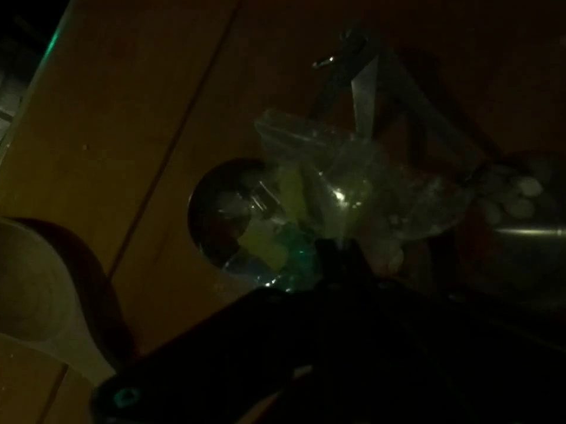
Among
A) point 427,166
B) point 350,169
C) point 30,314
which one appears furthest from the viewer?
point 427,166

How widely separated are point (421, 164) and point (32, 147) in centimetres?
22.6

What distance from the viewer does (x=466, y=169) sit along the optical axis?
0.27 metres

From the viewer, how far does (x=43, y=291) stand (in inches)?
9.13

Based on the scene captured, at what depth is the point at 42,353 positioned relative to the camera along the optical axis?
0.24 m

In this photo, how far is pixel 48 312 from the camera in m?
0.23

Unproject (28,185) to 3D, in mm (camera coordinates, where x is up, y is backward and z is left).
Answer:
(15, -236, 143)

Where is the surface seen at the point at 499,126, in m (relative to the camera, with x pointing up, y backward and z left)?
(0.053, -0.273, -0.132)

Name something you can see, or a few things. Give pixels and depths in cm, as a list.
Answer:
- round silver cup (207, 218): 23.0 cm
- packet (335, 176): 17.4 cm
- wooden spoon (12, 283): 23.0 cm

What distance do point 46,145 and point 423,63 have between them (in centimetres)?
22.4

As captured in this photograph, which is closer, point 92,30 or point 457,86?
point 92,30

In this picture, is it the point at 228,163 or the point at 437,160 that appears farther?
the point at 437,160

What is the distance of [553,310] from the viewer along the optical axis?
0.27 meters

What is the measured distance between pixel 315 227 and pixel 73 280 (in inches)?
5.57

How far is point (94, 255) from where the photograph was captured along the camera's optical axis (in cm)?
24.2

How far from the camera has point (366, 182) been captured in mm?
171

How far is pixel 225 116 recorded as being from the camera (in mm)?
249

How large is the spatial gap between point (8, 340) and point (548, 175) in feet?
1.08
